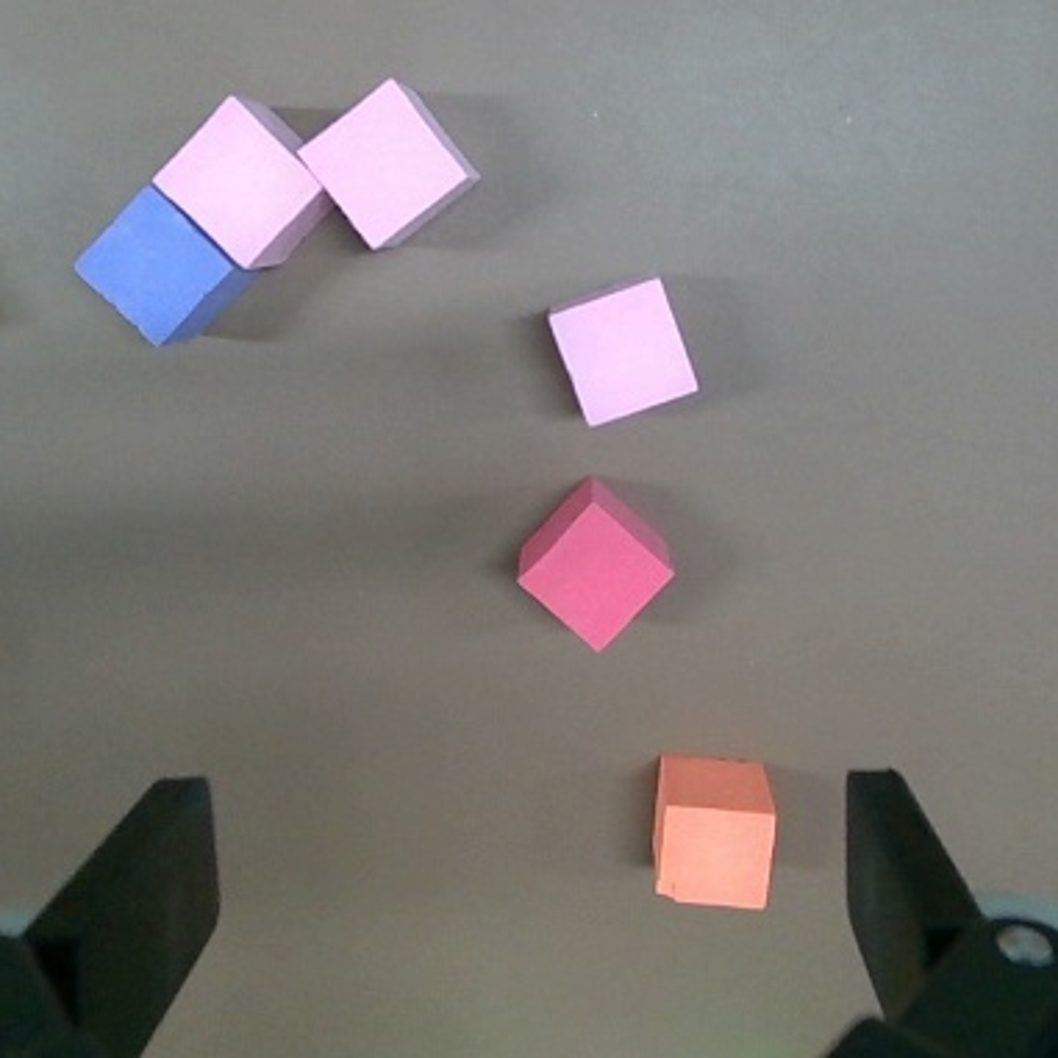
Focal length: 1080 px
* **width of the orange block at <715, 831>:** 2.6 inches.
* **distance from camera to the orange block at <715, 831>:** 23.2 inches.
